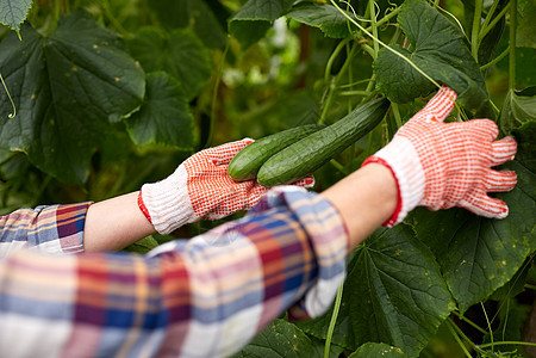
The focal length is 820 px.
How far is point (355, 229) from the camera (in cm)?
77.4
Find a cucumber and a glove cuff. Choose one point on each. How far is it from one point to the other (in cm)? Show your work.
Cucumber: pixel (321, 144), depth ≈ 93.3 cm
Glove cuff: pixel (403, 176), depth ≈ 79.1 cm
Gap in the image plane ≈ 7.9 cm
Depth gap = 93.3 - 79.1 = 14.2 cm
Straight-line distance = √(gap in the image plane² + depth gap²) = √(7.9² + 14.2²) = 16.2 cm
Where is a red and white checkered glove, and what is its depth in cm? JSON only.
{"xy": [201, 190], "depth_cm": 95.0}
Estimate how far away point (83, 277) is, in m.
0.683
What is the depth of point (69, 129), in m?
1.197
